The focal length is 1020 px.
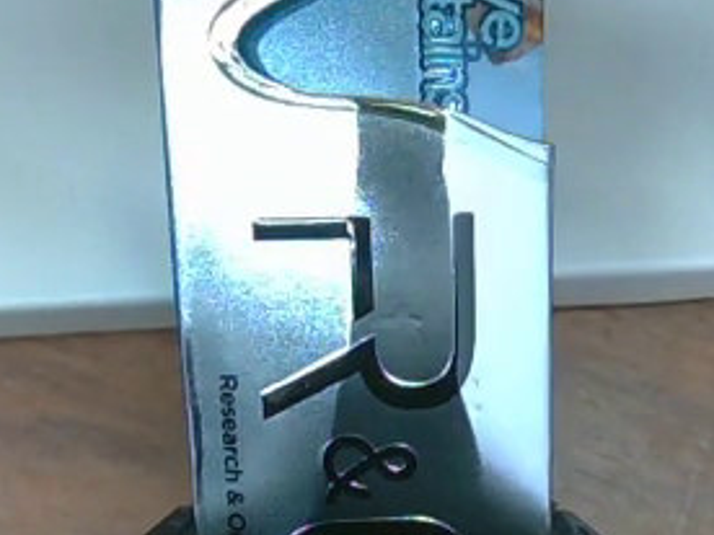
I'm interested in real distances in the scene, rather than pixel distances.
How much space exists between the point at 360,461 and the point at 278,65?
4.8 cm

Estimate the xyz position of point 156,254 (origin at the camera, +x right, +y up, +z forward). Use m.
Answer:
(-0.033, 0.002, 0.173)

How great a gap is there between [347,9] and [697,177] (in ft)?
0.267

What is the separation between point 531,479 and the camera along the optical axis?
0.125m

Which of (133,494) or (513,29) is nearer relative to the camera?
(513,29)

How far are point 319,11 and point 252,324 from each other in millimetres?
37

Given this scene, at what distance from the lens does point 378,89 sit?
0.123 meters

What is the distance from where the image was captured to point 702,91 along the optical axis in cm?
18.0

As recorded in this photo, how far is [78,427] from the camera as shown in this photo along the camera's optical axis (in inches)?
7.56

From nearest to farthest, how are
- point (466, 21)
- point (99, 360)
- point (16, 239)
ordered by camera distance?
point (466, 21) < point (16, 239) < point (99, 360)

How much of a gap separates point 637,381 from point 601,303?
0.058ft

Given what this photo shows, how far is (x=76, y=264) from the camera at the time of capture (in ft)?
0.567

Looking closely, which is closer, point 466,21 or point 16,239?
point 466,21

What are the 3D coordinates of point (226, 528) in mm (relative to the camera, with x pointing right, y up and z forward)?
(-16, -32, 124)

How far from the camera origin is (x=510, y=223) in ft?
0.406

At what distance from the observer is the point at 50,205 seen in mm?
175

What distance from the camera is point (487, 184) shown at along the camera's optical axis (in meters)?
0.123

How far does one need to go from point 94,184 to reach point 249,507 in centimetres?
7.4

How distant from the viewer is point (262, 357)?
124 mm

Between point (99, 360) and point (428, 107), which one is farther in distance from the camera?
point (99, 360)

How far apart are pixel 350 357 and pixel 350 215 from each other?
0.017m

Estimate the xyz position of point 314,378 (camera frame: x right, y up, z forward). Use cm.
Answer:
(-0.5, -1.4, 12.4)

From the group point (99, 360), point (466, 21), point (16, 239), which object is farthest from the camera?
point (99, 360)
